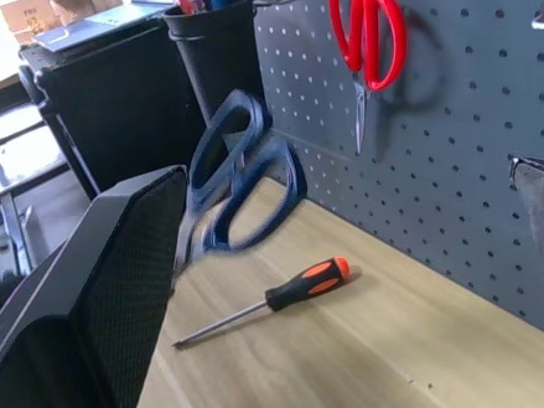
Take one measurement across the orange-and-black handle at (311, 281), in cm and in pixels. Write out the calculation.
Real size ≈ 8.3 cm
Edges: (267, 300), (348, 267)
Size in the image = √((348 − 267)² + (300 − 267)²) = 87 px
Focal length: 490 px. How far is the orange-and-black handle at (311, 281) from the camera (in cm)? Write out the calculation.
Depth = focal length × real size ÷ size in the image = 490 × 8.3 ÷ 87 = 46.7 cm
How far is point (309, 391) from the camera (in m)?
0.38
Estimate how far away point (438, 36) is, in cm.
31.9
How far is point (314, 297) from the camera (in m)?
0.47
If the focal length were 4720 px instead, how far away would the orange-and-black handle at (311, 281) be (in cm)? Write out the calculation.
Depth = focal length × real size ÷ size in the image = 4720 × 8.3 ÷ 87 = 450.3 cm
